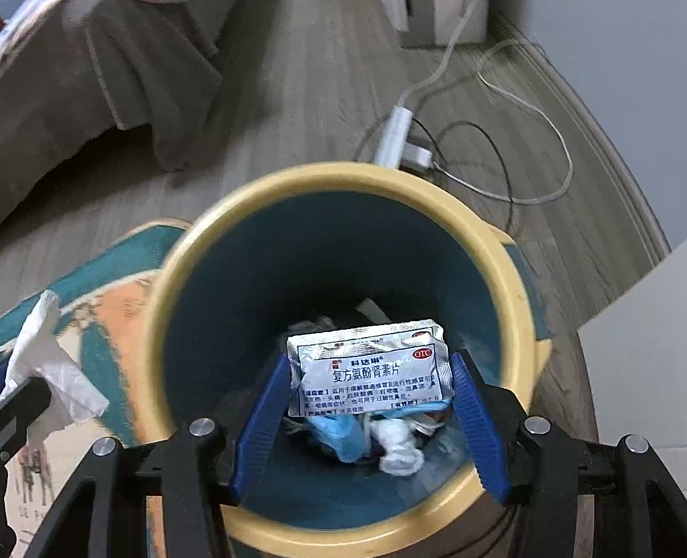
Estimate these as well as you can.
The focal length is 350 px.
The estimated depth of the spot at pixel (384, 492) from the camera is 216 millimeters.
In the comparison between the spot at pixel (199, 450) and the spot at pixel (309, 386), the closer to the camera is the spot at pixel (199, 450).
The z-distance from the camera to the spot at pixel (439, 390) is 109 millimeters.
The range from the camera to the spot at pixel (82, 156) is 859 millimeters.
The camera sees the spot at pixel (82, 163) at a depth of 840 millimeters.
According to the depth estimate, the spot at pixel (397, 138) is 507 millimeters from the camera.
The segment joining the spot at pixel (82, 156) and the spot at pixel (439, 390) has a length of 1242 millimeters.
